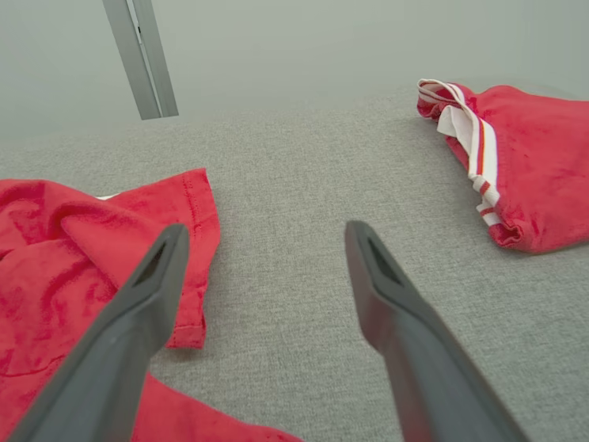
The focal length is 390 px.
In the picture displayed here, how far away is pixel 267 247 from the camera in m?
0.245

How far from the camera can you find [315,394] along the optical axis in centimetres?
18.1

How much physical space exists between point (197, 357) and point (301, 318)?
0.056m

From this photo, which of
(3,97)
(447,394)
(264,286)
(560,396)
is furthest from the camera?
(3,97)

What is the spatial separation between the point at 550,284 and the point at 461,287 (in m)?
0.046

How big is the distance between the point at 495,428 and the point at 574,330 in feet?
0.580

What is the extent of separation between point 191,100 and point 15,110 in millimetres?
346

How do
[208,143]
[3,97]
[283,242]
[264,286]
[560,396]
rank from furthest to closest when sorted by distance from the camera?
1. [3,97]
2. [208,143]
3. [283,242]
4. [264,286]
5. [560,396]

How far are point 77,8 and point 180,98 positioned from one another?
227 millimetres

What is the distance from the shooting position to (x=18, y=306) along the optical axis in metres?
0.196

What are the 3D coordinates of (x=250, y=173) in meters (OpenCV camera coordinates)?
(-0.035, -0.038, 0.311)

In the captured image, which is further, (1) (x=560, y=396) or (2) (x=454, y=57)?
(2) (x=454, y=57)

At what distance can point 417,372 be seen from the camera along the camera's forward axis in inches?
2.77

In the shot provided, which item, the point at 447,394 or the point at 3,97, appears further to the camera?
the point at 3,97

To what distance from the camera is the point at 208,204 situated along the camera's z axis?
255mm

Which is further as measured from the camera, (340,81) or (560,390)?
(340,81)

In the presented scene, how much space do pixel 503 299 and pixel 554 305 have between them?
0.077ft

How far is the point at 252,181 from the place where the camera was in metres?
0.301

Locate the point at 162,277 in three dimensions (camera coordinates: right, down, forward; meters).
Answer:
(-0.030, 0.013, 0.087)

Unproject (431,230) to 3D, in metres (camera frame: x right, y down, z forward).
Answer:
(0.084, 0.006, 0.252)

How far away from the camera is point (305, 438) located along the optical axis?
6.62 inches

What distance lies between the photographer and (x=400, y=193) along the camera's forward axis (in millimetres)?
281

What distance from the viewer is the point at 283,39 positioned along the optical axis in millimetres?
682
